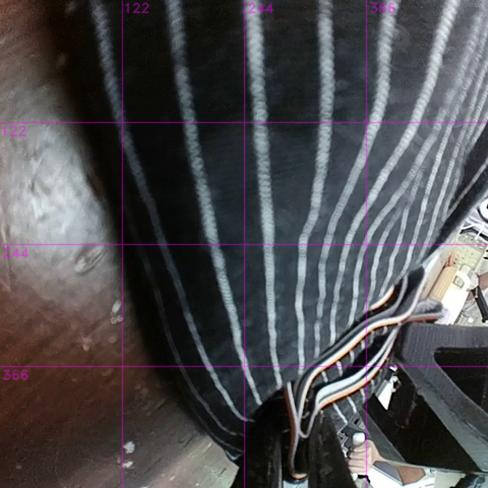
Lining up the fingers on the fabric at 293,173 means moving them 0.0 cm to the left and 7.9 cm up.
